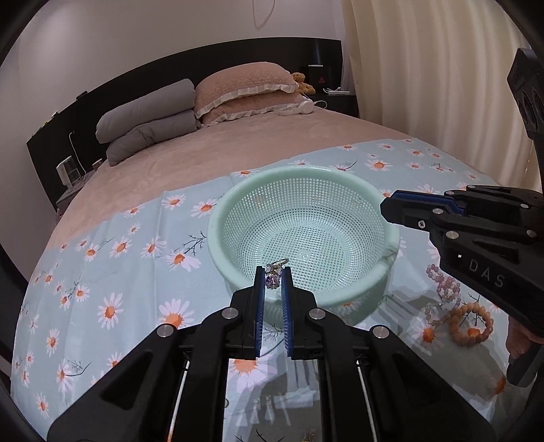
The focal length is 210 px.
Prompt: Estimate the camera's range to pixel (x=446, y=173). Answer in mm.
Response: about 376 mm

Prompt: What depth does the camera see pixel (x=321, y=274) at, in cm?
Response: about 25 cm

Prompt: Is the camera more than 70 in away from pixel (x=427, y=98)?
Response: no

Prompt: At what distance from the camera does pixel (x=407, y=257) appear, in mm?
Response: about 241 mm

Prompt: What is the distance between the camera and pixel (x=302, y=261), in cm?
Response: about 26 cm

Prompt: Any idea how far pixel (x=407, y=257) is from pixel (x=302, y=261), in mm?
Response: about 148 mm

